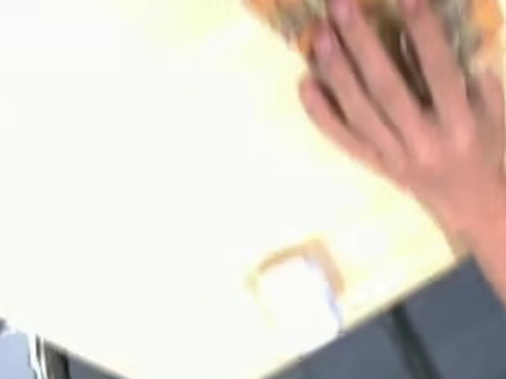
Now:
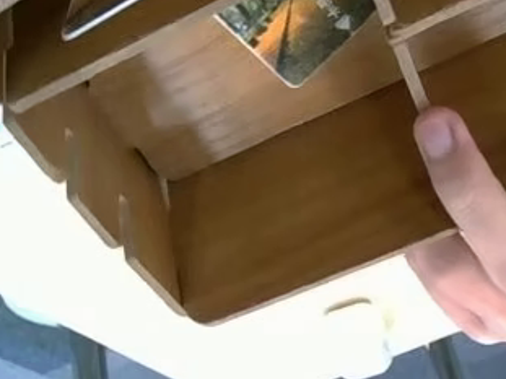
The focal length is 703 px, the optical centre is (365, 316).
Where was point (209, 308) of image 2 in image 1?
moved
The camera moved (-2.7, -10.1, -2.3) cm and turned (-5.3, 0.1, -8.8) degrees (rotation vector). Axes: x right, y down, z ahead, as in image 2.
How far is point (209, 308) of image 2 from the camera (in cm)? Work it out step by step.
Match in image 1: it moved, so can't triangulate
Depth ≈ 26.3 cm
